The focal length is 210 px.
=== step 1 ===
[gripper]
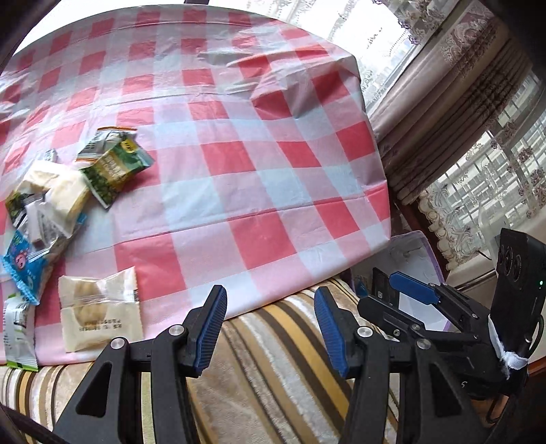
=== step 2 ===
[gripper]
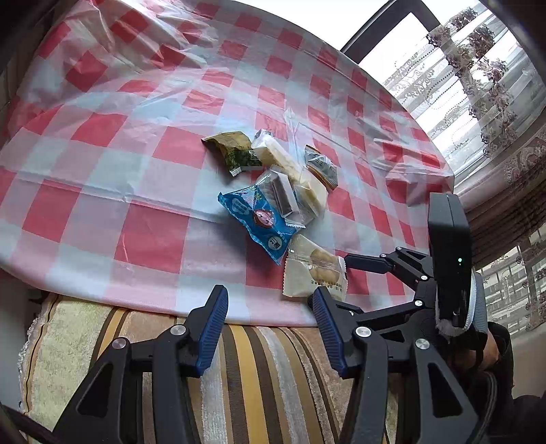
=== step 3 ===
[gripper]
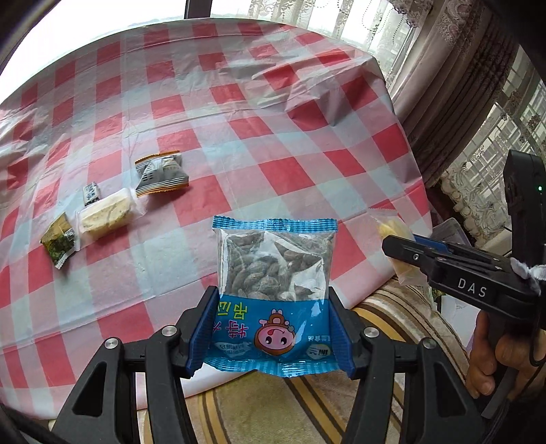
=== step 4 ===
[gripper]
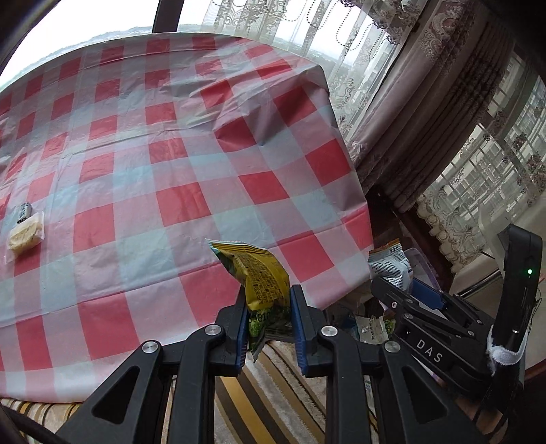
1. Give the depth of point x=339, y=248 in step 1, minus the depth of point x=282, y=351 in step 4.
7.7 cm.
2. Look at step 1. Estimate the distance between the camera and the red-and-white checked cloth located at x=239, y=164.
24.1 cm.
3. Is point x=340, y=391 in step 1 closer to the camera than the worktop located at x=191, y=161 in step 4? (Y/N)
Y.
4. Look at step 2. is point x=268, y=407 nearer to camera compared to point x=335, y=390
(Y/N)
Y.
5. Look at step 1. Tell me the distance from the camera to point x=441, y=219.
130.6 cm.
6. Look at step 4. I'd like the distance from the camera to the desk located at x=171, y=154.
26.4 cm.
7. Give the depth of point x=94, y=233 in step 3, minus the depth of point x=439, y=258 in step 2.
6.0 cm.
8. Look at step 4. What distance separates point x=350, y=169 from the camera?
28.5 cm.
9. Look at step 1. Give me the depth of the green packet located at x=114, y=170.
15.6 cm.
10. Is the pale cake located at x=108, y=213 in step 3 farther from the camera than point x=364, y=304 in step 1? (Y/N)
Y.
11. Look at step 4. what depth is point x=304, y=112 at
28.6 cm.
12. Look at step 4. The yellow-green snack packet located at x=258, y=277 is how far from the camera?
10.1 cm.
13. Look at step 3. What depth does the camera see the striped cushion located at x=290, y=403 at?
10.5 cm.
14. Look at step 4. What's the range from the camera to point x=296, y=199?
28.8 cm.
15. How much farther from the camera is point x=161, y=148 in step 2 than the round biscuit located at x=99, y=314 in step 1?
8.2 cm.
